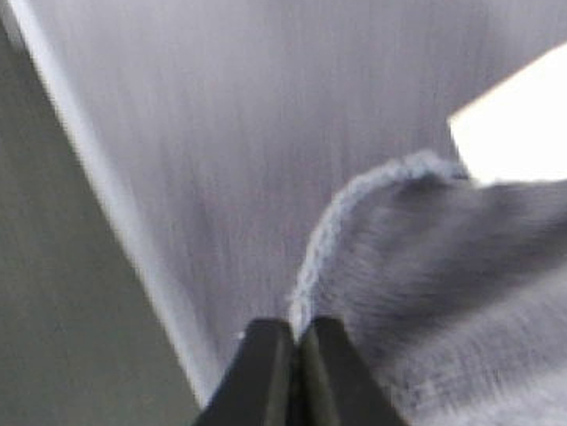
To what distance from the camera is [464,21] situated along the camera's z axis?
269 millimetres

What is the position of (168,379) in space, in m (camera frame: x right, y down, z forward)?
(-0.044, 0.063, 0.301)

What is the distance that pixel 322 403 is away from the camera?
0.304 feet

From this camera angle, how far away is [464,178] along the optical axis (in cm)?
28.4

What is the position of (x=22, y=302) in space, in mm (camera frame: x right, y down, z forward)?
(-96, 33, 291)

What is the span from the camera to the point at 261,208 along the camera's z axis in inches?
11.21

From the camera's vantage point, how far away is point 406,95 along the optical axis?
27.6cm

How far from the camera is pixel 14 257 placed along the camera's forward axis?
0.286 m

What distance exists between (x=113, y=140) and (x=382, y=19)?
104 millimetres

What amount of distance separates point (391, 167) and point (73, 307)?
5.08 inches

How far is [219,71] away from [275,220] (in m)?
0.058

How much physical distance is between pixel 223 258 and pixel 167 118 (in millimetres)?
56

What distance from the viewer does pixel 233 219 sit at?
28.5 centimetres

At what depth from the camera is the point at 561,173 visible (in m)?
0.283

